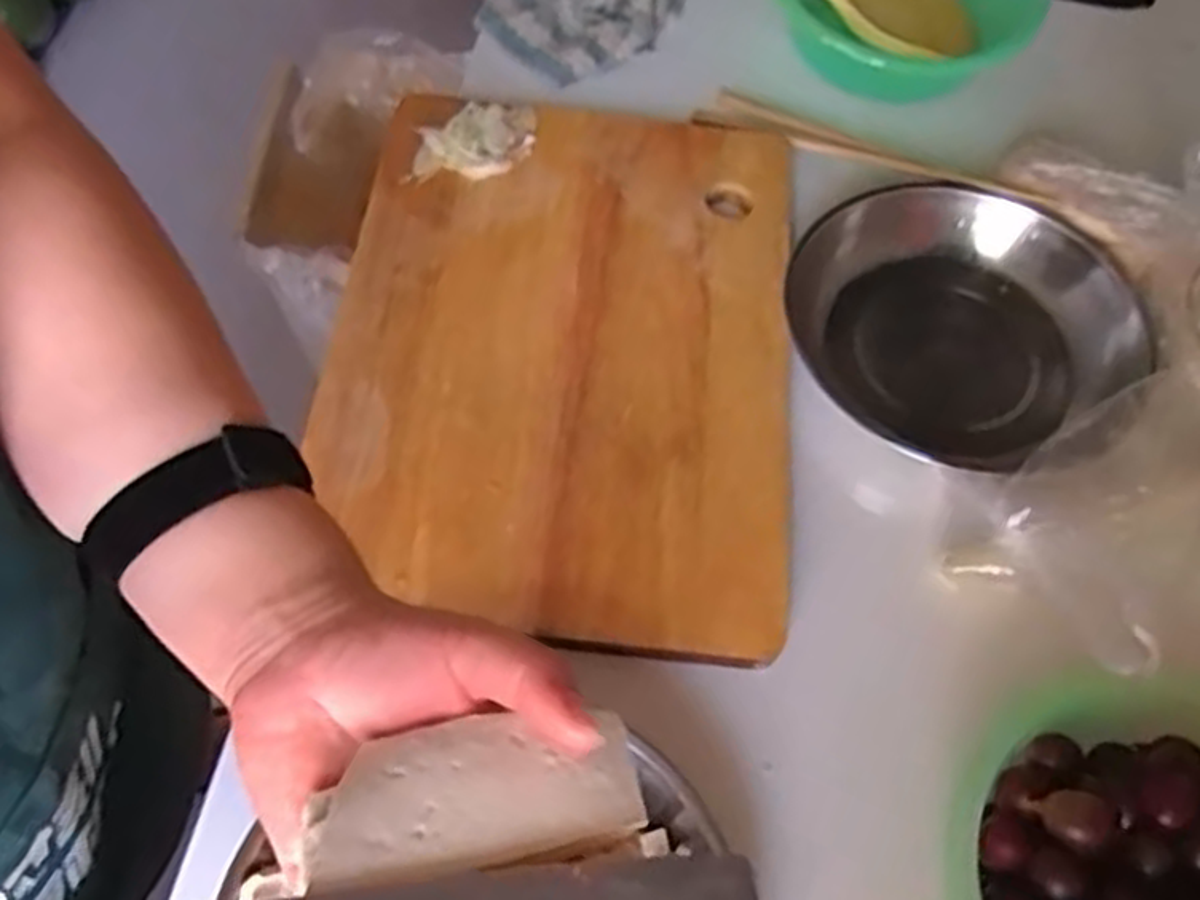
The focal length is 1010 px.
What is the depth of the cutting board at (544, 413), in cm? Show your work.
Opposite edges: (544, 105), (548, 641)
Actual size ≈ 30.2 cm
Apparent size = √((548 - 544)² + (641 - 105)²) = 536 px
Depth = focal length × actual size / apparent size = 1010 × 30.2 / 536 = 56.9 cm
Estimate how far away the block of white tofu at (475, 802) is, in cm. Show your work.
Opposite edges: (303, 839), (637, 773)
Actual size ≈ 10.2 cm
Apparent size = √((637 - 303)² + (839 - 773)²) = 340 px
Depth = focal length × actual size / apparent size = 1010 × 10.2 / 340 = 30.3 cm
